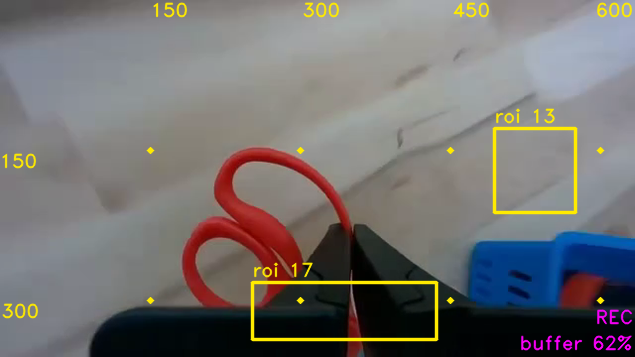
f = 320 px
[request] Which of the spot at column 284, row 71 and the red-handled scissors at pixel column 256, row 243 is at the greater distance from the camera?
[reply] spot at column 284, row 71
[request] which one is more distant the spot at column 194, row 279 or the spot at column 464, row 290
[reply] spot at column 464, row 290
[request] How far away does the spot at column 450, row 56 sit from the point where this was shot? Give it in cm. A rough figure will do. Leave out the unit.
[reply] 17
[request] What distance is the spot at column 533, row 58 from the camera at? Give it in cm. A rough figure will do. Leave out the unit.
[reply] 19
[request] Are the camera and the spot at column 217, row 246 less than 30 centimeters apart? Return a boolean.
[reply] True
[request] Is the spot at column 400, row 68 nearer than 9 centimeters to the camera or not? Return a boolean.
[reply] False
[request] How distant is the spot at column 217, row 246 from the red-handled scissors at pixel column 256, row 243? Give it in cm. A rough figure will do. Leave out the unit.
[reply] 3
